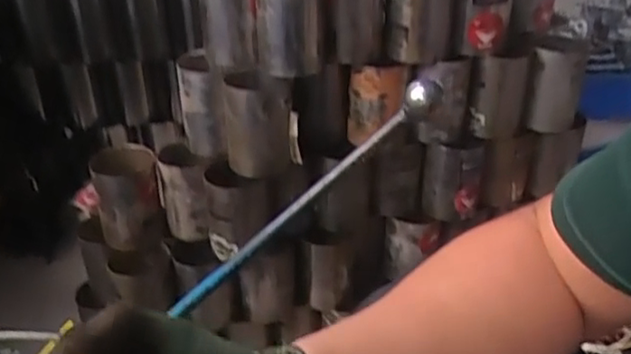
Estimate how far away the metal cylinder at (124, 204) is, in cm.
96.9
